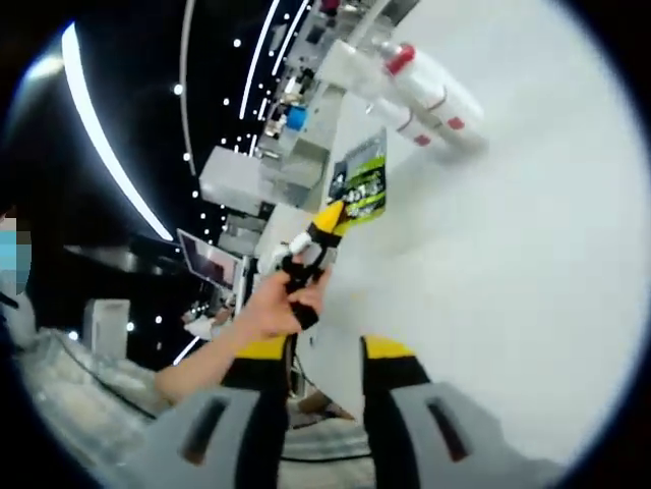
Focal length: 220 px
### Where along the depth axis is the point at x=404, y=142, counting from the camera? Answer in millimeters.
around 327 mm

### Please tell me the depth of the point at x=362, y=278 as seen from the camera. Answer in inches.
around 13.7 in

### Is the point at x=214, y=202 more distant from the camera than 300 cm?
yes

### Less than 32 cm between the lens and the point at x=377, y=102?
yes

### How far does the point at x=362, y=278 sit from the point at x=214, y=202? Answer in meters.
around 5.198 m

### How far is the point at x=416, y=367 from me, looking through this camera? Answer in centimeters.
around 7.4 cm

